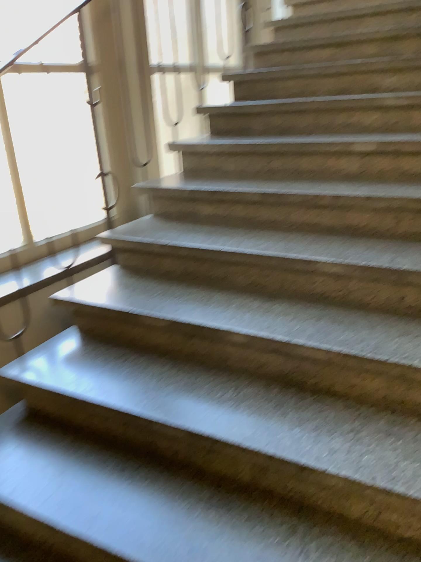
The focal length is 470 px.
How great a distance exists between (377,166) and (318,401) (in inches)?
43.9

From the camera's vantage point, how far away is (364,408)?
4.52 feet

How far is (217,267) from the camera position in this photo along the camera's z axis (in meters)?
1.84

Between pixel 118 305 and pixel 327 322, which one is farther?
pixel 118 305

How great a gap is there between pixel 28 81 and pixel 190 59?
1.74 metres

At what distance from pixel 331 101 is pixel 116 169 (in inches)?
45.3

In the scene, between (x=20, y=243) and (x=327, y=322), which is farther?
(x=20, y=243)

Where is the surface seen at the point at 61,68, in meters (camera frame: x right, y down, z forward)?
(-0.55, -0.77, 1.74)

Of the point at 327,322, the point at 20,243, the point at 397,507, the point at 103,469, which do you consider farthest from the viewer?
the point at 20,243

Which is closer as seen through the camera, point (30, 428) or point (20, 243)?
point (30, 428)

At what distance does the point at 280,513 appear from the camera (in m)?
1.24

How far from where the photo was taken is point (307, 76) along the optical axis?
2.76m

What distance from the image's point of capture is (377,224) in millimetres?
1820

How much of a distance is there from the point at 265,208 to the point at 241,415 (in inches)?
38.2

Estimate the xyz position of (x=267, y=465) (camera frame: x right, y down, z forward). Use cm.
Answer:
(16, 52, 128)

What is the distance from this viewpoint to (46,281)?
7.00 ft

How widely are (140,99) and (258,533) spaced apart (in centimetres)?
220

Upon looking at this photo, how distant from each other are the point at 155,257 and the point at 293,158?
2.62 ft

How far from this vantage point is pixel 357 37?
2.70 metres

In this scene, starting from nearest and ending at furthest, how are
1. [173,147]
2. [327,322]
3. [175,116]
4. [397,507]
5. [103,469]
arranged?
1. [397,507]
2. [103,469]
3. [327,322]
4. [173,147]
5. [175,116]

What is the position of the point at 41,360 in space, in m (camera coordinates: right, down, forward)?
(-0.64, 0.33, 1.79)

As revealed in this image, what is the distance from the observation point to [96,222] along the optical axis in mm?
2670

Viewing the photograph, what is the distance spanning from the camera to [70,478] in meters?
1.39
